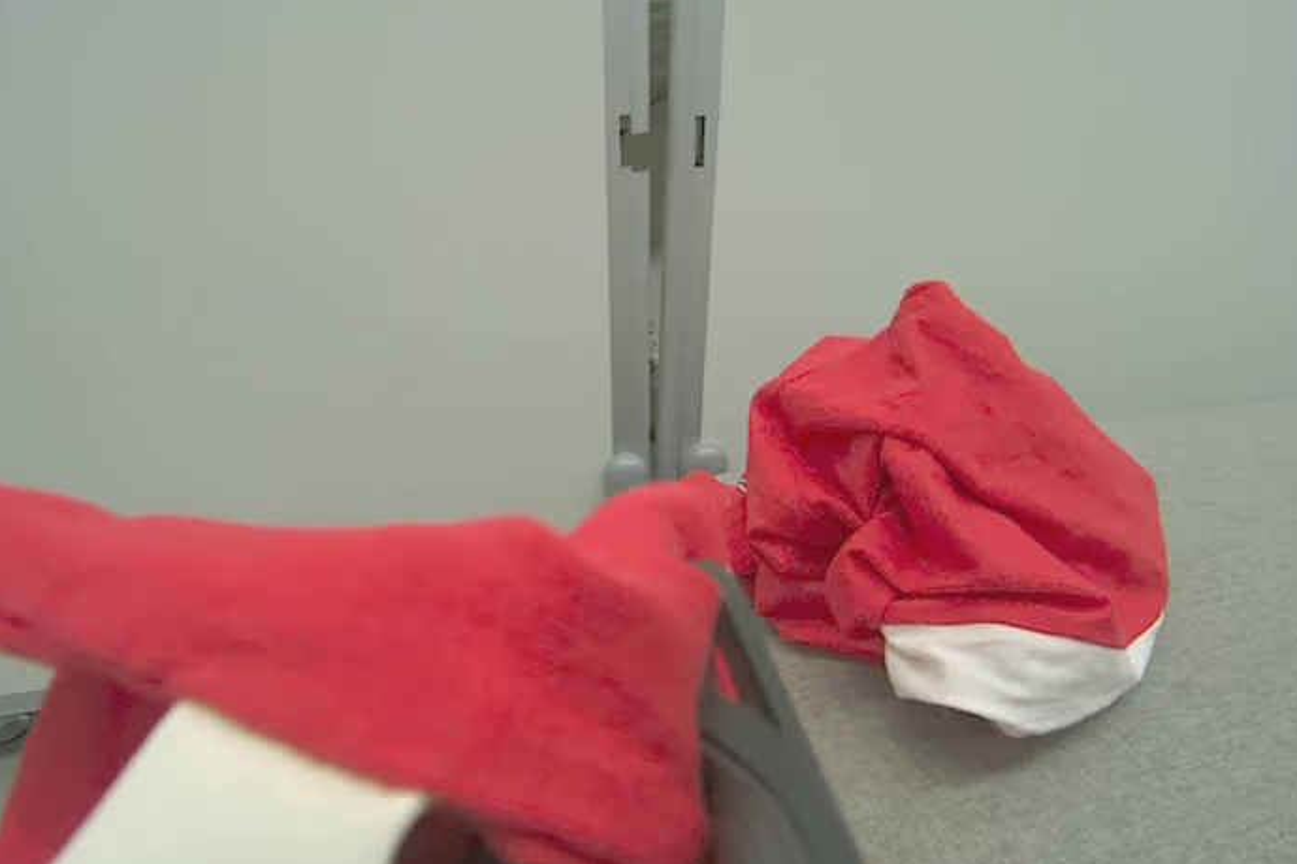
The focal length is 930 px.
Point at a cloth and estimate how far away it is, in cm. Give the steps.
Location: (951, 533)
Opposite edges: (783, 372), (1112, 700)
Span in pixels = sqrt((1112 - 783)^2 + (700 - 372)^2) = 465 px
Physical span ≈ 15.6 cm
Depth = focal length * physical span / span in pixels = 930 * 15.6 / 465 = 31.2 cm
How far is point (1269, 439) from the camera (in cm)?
48.2
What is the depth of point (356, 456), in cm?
72.0
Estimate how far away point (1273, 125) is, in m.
0.764
